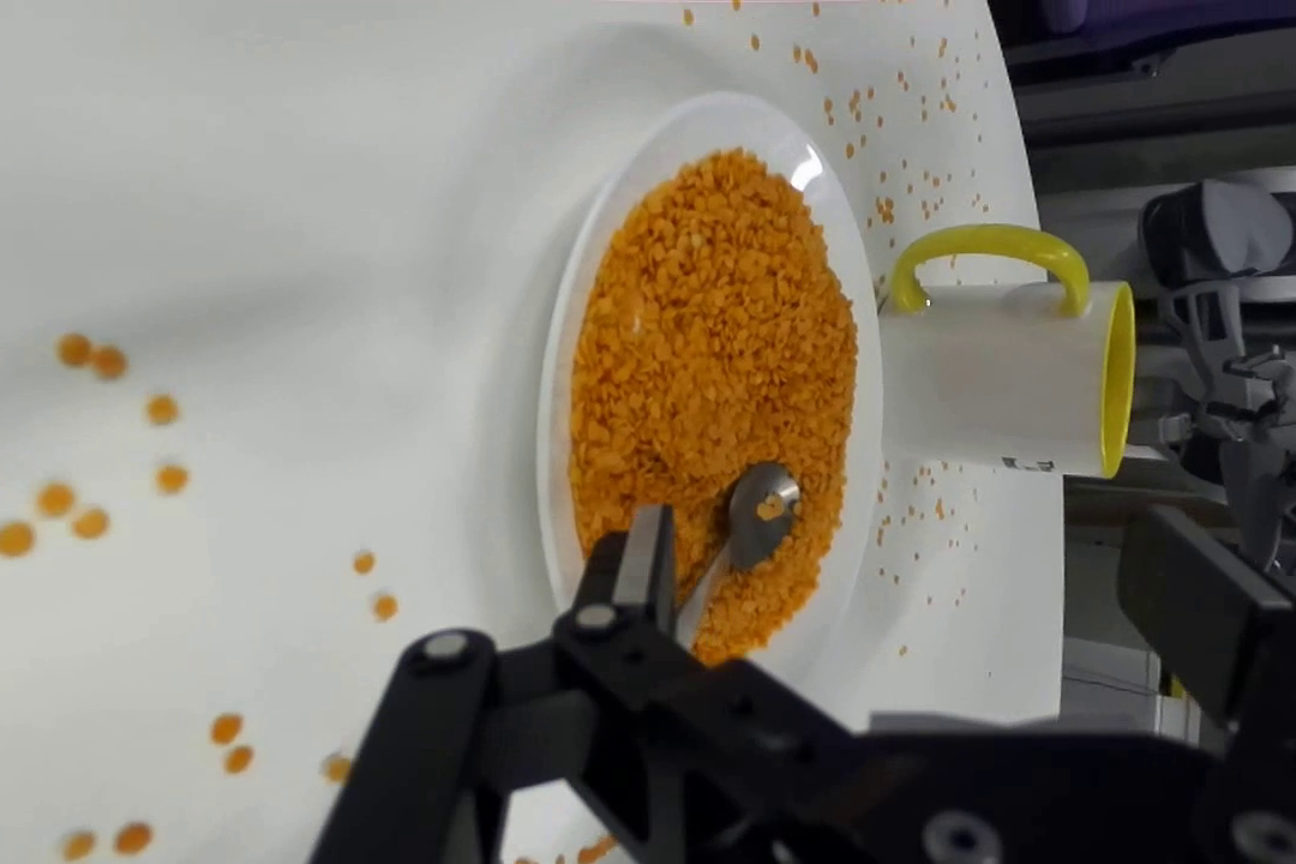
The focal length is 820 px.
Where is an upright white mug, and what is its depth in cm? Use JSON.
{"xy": [996, 372], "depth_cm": 32.5}
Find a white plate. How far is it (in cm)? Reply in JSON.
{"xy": [557, 420], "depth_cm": 17.6}
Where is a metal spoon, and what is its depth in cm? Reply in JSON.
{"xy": [765, 509], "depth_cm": 25.0}
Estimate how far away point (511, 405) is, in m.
0.183
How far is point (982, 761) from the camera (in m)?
0.083
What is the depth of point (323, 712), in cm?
14.9
